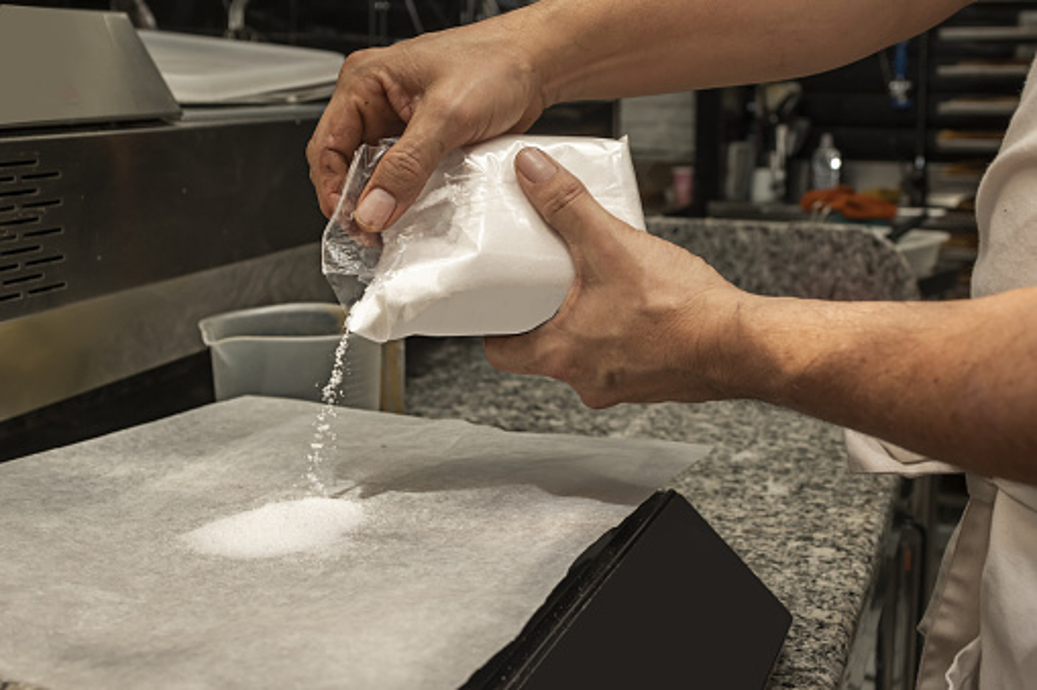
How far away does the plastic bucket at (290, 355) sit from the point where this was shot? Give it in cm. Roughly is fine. Roughly 132 cm.
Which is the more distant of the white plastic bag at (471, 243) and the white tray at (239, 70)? Probably the white tray.
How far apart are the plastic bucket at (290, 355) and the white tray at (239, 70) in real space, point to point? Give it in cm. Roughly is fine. I'd say 35 cm.
